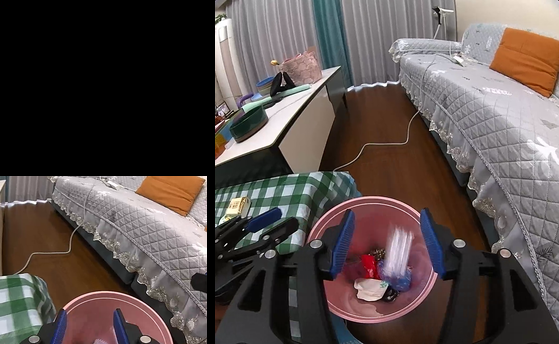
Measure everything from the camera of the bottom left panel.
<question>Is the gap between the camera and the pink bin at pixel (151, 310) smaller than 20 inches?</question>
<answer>yes</answer>
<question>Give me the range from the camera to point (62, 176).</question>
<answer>128.2 centimetres</answer>
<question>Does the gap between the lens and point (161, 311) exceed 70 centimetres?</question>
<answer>no</answer>
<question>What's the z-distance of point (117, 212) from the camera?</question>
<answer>65.1 centimetres</answer>
